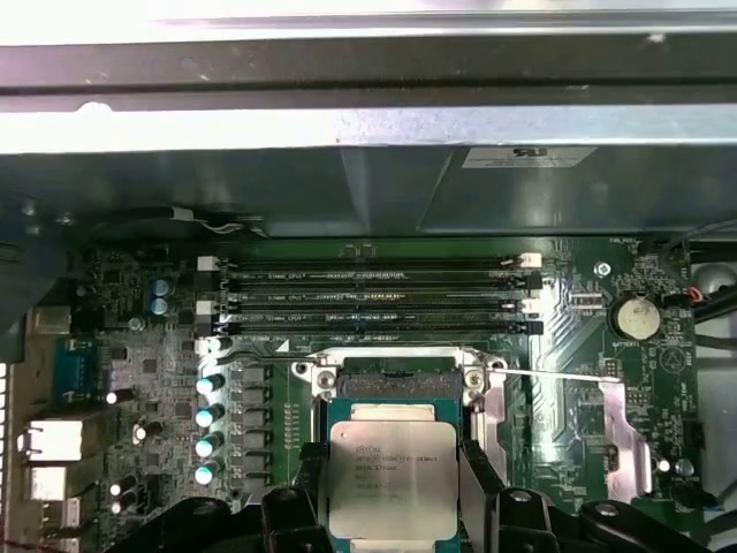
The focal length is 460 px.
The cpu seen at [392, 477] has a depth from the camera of 15 cm.
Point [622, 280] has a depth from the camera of 22 cm.
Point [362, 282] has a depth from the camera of 22 cm.
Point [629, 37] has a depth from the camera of 7 cm.
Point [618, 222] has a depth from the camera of 20 cm.
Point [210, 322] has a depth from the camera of 21 cm.
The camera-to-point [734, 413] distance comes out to 23 cm.
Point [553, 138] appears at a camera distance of 7 cm.
